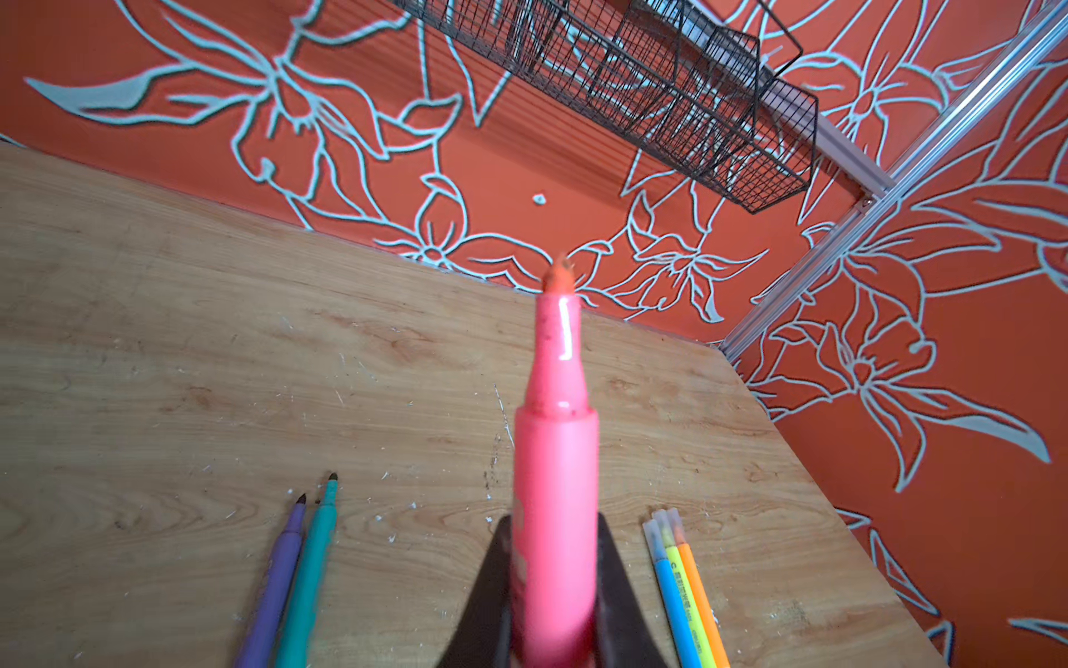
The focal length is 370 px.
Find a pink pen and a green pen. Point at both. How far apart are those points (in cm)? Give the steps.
Pink pen: pixel (561, 608), depth ~ 5.9 cm
Green pen: pixel (298, 624), depth ~ 21.3 cm
Gap in the image plane ~ 18.6 cm
Depth gap = 21.3 - 5.9 = 15.4 cm
Total distance = sqrt(gap in the image plane**2 + depth gap**2) = sqrt(18.6**2 + 15.4**2) = 24.1 cm
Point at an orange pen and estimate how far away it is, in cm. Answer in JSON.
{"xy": [673, 513], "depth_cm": 41.1}
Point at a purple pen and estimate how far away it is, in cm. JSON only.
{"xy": [280, 566], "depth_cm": 22.7}
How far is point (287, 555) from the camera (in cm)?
23.3
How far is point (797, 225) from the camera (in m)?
0.698
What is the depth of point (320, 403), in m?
0.323
